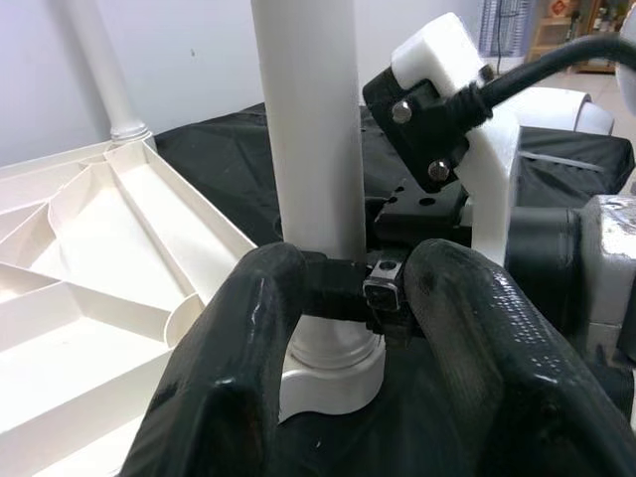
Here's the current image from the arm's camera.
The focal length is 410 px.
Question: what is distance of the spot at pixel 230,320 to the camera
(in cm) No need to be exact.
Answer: Looking through the camera, the spot at pixel 230,320 is about 6 centimetres away.

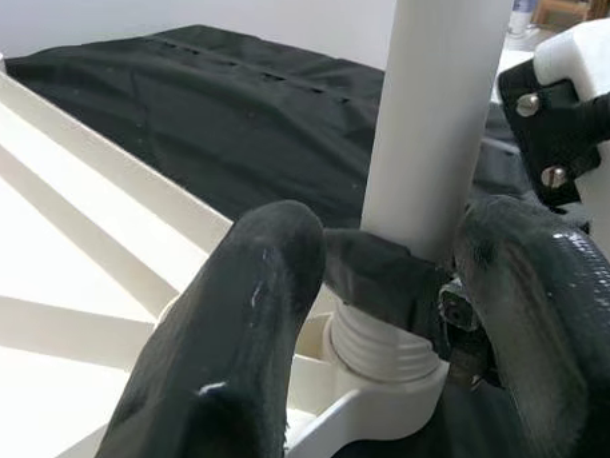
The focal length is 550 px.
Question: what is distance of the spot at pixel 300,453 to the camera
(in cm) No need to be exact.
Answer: Looking through the camera, the spot at pixel 300,453 is about 19 centimetres away.

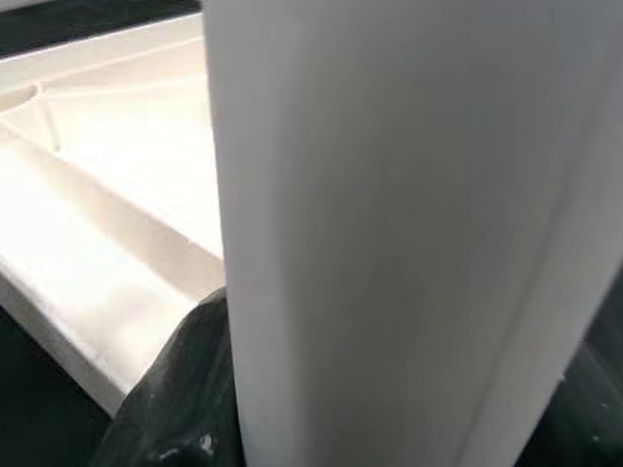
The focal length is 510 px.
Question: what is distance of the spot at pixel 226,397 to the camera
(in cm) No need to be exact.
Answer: Looking through the camera, the spot at pixel 226,397 is about 6 centimetres away.

